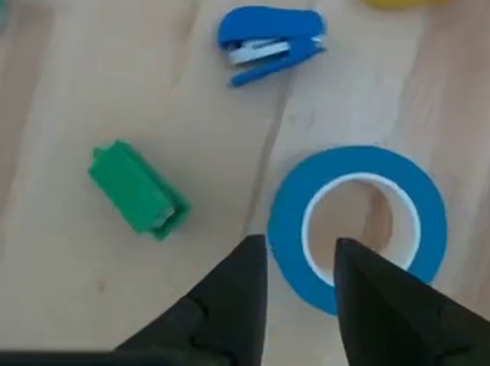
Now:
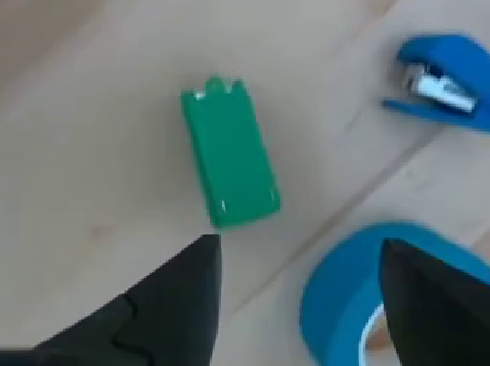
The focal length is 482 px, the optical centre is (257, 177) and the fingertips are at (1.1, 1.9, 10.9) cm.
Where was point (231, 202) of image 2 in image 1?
[136, 215]
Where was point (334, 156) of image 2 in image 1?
[225, 141]
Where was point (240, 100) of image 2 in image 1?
[121, 151]
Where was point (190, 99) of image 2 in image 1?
[87, 170]
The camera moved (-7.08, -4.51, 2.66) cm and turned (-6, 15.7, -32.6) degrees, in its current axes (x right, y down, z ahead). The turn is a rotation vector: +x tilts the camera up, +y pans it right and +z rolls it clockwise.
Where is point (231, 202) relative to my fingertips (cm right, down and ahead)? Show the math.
Match in image 1: (136, 215)
Lens distortion: small
Without the rotation = (136, 215) rotated by (6, -15.7, 32.6) degrees = (1, 49)
Shift in x = 1 − 231 = -230 px
Pixels from centre = 1 − 257 = -256 px
Depth = (focal length × move right − pixels from centre × move ahead) / shift = (482 × (-7.08) − (-256) × 2.66) / (-230) = (-3412.56 − (-680.96)) / (-230) = -2731.6 / (-230) = 11.9 cm
Right of the camera = (x − centre x) × depth / focal length = (231 − 257) × 11.9 / 482 = -0.6 cm
Down from the camera = (y − centre y) × depth / focal length = (202 − 177) × 11.9 / 482 = 0.6 cm
Offset = (right, down, depth) − fingertips = (-0.6, 0.6, 11.9) − (1.1, 1.9, 10.9) = (-1.7, -1.3, 1.0) cm
If I closed now, would that point be between the fingertips? maybe
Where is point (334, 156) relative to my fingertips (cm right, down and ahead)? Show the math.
Match in image 1: (225, 141)
Lens distortion: small
Without the rotation = (225, 141) rotated by (6, -15.7, 32.6) degrees = (134, 38)
Shift in x = 134 − 334 = -200 px
Pixels from centre = 134 − 257 = -123 px
Depth = (focal length × move right − pixels from centre × move ahead) / shift = (482 × (-7.08) − (-123) × 2.66) / (-200) = (-3412.56 − (-327.18)) / (-200) = -3085.38 / (-200) = 15.4 cm
Right of the camera = (x − centre x) × depth / focal length = (334 − 257) × 15.4 / 482 = 2.5 cm
Down from the camera = (y − centre y) × depth / focal length = (156 − 177) × 15.4 / 482 = -0.7 cm
Offset = (right, down, depth) − fingertips = (2.5, -0.7, 15.4) − (1.1, 1.9, 10.9) = (1.4, -2.6, 4.5) cm
If I closed now, would that point be between the fingertips? no
